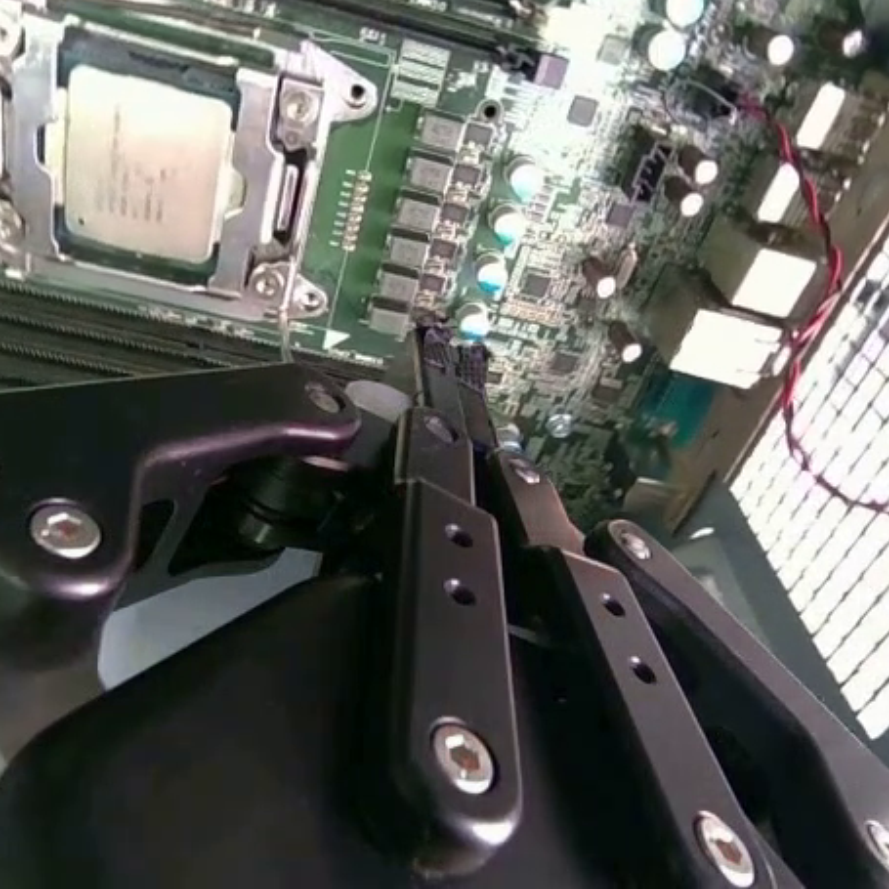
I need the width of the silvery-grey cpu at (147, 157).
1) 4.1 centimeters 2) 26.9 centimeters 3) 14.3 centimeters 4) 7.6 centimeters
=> 1
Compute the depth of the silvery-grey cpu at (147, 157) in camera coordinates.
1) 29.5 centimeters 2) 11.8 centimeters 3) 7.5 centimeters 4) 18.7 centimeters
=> 4
